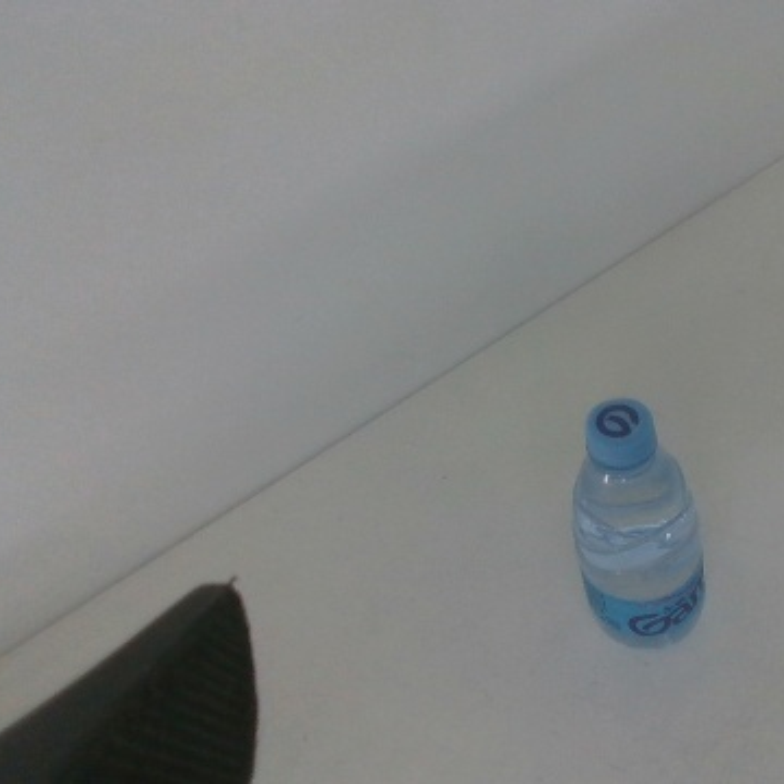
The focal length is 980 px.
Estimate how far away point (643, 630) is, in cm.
52.9
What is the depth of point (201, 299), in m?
0.575
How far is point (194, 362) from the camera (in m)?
0.595
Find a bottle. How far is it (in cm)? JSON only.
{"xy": [632, 499], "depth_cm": 45.9}
